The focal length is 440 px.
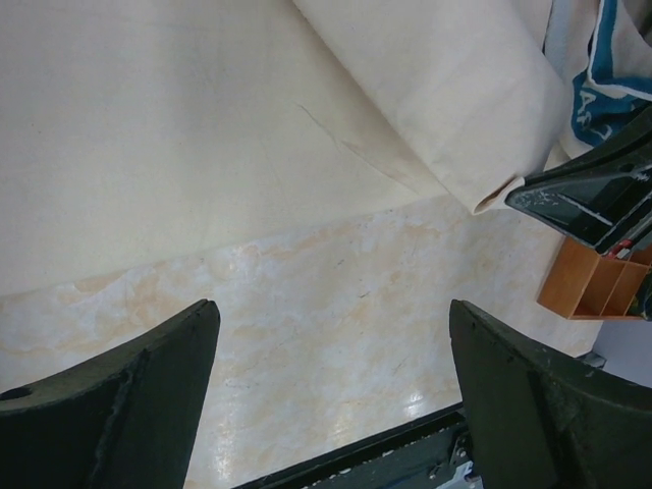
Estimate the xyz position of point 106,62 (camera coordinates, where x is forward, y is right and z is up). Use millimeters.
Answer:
(237, -118, 98)

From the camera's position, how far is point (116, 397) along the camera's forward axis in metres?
0.079

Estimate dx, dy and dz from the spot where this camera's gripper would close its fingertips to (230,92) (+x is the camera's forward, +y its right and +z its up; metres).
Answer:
(0.128, -0.062, 0.115)

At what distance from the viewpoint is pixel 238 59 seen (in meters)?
0.272

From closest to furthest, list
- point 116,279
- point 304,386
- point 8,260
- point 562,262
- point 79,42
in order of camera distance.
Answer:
point 79,42 → point 8,260 → point 116,279 → point 304,386 → point 562,262

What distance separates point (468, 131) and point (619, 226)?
0.453 feet

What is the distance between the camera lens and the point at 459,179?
30.6 cm

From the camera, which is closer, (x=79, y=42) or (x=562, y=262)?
(x=79, y=42)

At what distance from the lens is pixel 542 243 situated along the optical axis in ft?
1.797

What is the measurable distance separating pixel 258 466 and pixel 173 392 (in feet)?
1.211

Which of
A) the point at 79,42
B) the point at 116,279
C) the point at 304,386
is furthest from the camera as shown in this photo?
the point at 304,386

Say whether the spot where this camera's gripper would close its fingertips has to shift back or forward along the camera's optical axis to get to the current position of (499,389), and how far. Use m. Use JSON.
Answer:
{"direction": "back", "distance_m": 0.049}

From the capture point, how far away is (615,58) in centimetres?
44.4

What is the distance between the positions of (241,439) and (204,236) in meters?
0.209

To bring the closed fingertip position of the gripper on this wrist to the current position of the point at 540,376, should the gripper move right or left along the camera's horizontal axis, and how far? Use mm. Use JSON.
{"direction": "right", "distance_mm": 38}

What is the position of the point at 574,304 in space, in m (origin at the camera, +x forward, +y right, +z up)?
(0.556, 0.317, -0.076)

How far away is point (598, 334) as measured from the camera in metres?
0.832

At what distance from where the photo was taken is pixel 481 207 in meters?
0.322

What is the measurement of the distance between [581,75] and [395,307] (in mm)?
294

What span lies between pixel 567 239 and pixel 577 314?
0.100m

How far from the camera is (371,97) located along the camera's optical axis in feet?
0.867

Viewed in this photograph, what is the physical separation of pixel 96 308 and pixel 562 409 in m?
0.286

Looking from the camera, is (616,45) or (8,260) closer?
(8,260)

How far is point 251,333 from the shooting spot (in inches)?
14.23

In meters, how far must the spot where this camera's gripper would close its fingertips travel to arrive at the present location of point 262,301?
0.213

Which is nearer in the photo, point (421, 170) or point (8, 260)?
point (8, 260)

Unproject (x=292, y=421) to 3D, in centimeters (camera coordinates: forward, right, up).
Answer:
(42.9, -3.2, -17.3)
